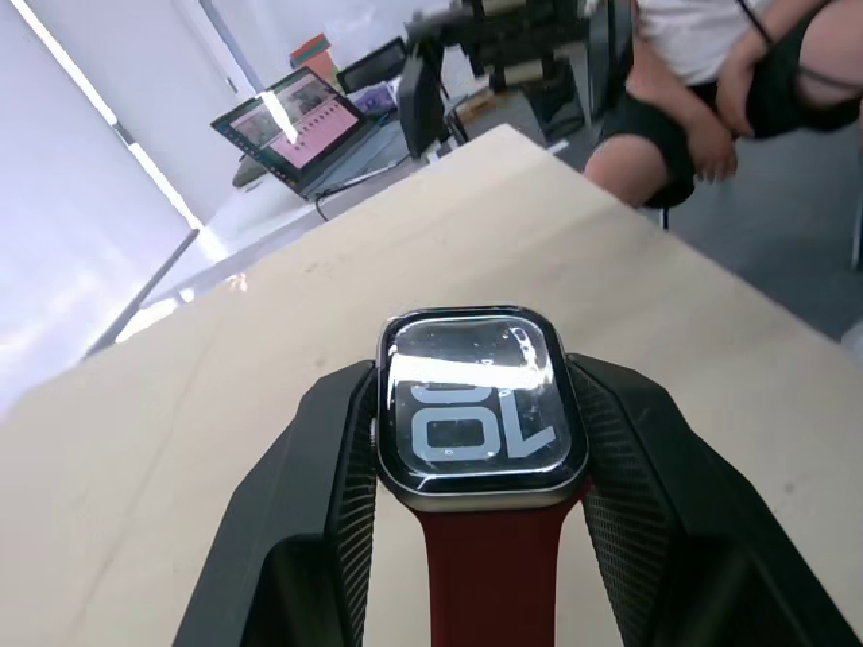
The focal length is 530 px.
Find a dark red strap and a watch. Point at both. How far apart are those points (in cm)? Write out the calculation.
Dark red strap: at (492, 560), depth ≈ 8.3 cm
Watch: at (480, 438), depth ≈ 8.3 cm
Gap across the image ≈ 1.9 cm
Depth gap = 8.3 − 8.3 = 0.0 cm
Straight-line distance = √(gap across the image² + depth gap²) = √(1.9² + 0.0²) = 1.9 cm
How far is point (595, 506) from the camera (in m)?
0.082
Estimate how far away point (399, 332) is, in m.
0.103
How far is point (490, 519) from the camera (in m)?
0.080
